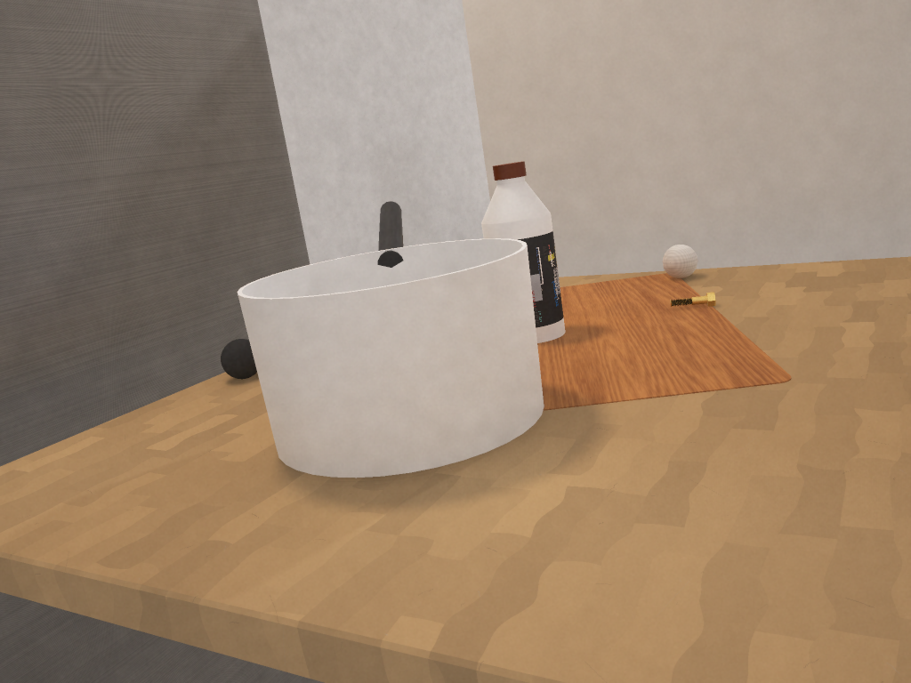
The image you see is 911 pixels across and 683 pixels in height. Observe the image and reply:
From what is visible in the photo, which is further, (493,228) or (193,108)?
(193,108)

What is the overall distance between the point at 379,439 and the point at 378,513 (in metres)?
0.054

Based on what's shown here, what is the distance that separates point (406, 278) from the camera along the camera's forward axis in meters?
0.637

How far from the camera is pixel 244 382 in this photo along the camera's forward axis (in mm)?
755

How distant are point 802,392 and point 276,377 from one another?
1.105 ft

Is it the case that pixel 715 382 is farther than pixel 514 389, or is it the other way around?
pixel 715 382

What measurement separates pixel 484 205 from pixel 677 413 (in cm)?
521.0

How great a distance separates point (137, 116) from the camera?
1.007 m

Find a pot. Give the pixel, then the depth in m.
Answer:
[397, 354], 0.452 m

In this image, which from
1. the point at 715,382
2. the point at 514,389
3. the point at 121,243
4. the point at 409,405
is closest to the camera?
the point at 409,405

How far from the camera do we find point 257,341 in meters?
0.493

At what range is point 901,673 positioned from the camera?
250mm

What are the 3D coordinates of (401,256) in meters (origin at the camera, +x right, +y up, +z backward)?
(-0.044, 0.069, -0.633)

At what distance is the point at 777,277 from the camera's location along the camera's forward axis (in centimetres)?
84.4

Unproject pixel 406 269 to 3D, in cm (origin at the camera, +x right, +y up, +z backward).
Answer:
(-4.0, 5.9, -63.6)

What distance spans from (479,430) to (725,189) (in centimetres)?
81.7

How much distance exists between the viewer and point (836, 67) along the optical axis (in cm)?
103.2

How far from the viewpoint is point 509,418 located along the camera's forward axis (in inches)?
19.43
